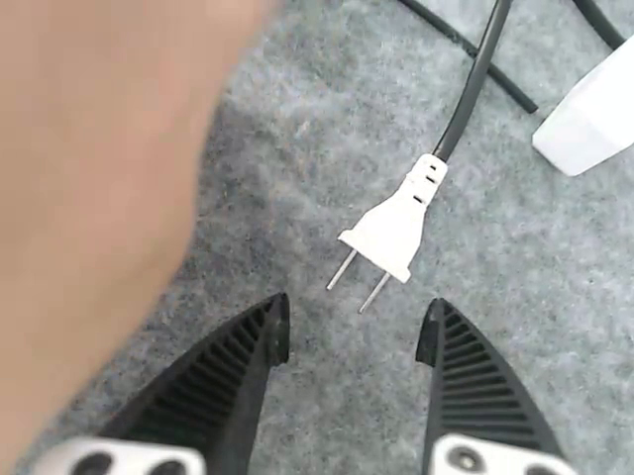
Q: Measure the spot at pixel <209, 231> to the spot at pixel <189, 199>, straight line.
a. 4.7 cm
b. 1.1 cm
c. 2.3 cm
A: b
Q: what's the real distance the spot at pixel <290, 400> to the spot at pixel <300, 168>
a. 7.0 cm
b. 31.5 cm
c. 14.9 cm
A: a
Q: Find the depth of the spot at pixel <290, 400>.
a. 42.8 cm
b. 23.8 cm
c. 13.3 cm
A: c
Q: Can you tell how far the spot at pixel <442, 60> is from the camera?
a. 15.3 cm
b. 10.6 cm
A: a
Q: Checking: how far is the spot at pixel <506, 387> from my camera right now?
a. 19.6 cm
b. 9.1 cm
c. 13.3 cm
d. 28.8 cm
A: b
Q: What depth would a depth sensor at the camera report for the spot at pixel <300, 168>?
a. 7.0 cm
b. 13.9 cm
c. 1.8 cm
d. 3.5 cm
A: b
